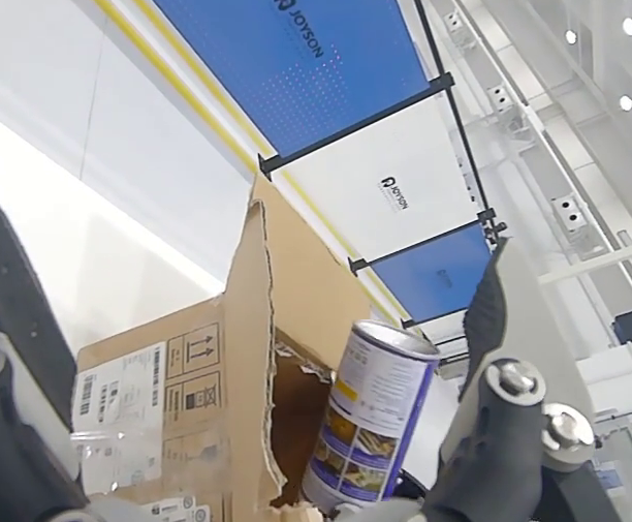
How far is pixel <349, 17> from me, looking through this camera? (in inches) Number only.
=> 86.9
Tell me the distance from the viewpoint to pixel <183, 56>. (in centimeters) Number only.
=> 231.7
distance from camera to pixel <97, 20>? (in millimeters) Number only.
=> 1814
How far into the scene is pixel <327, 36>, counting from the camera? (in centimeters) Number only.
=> 227.4
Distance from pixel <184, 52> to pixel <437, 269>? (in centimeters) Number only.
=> 280.8
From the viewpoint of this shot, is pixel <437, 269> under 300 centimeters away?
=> No
